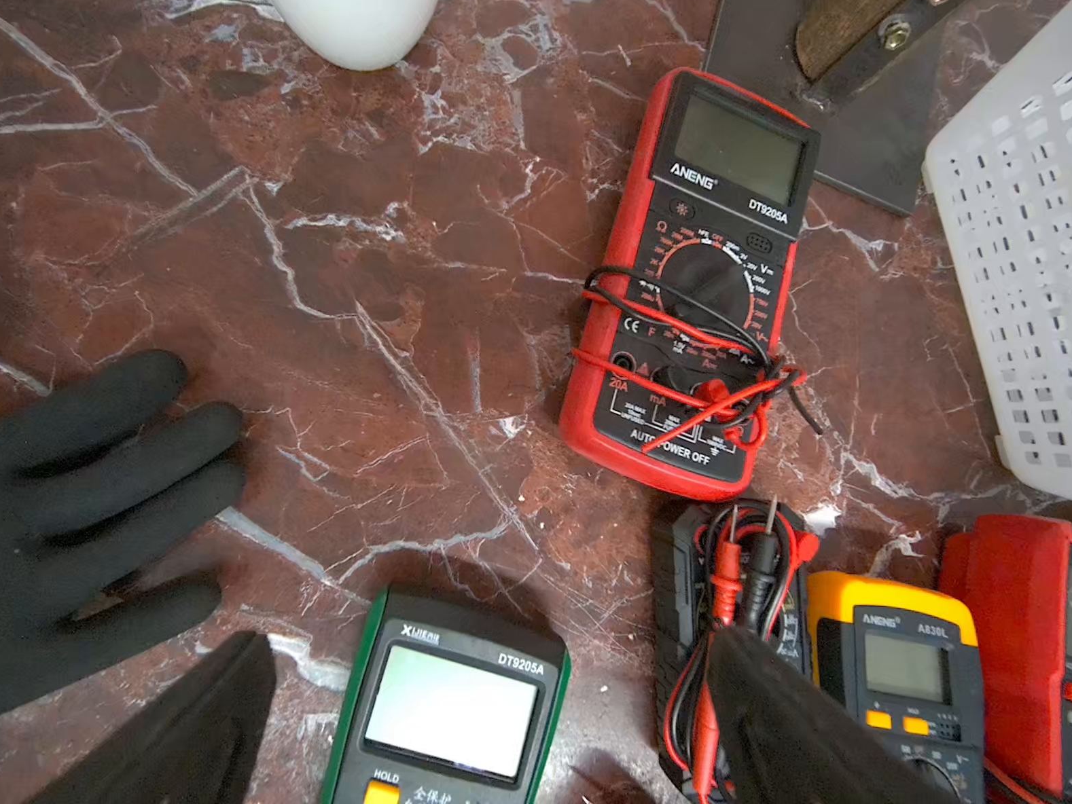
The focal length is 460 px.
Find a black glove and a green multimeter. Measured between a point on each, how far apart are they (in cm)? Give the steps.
Black glove: at (16, 517), depth: about 16.3 cm
Green multimeter: at (452, 702), depth: about 18.2 cm
Offset across the image: about 17.1 cm
Depth offset = 18.2 - 16.3 = 1.9 cm
Distance = sqrt(offset across the image^2 + depth offset^2) = sqrt(17.1^2 + 1.9^2) = 17.2 cm
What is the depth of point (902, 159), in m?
0.270
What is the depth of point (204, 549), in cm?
19.8
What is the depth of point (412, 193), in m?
0.227
